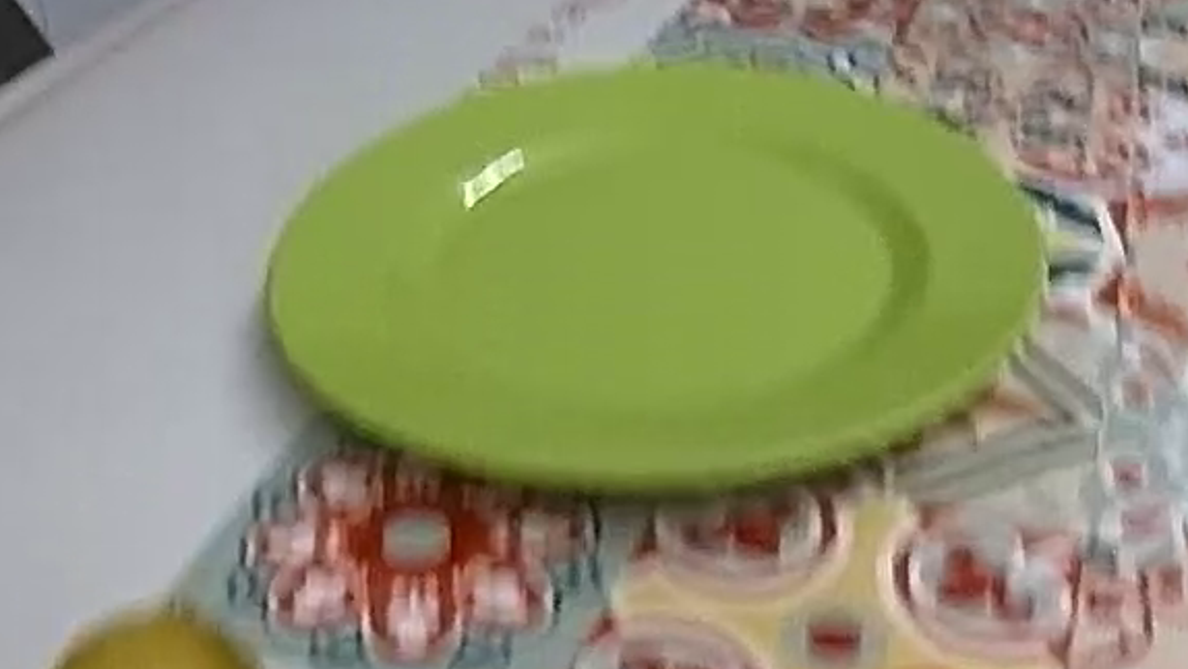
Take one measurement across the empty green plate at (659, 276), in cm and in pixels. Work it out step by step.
Actual span ≈ 21.4 cm
Opposite edges: (266, 266), (1046, 289)
Span in pixels = √((1046 - 266)² + (289 - 266)²) = 780 px
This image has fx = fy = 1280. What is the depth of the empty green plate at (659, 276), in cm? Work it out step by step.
Distance from the camera = focal length × actual span / span in pixels = 1280 × 21.4 / 780 = 35.1 cm
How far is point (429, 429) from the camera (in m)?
0.292
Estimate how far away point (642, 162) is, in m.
0.405
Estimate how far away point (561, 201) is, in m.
0.393
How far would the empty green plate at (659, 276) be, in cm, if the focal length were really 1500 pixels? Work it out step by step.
Distance from the camera = focal length × actual span / span in pixels = 1500 × 21.4 / 780 = 41.2 cm
